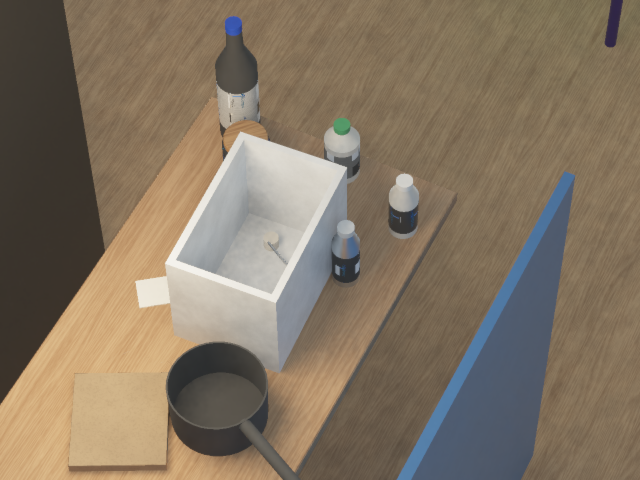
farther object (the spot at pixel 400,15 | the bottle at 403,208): spot at pixel 400,15
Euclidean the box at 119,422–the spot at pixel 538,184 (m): 1.64
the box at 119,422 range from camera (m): 3.46
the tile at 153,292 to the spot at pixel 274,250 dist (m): 0.23
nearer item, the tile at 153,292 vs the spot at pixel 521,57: tile at 153,292
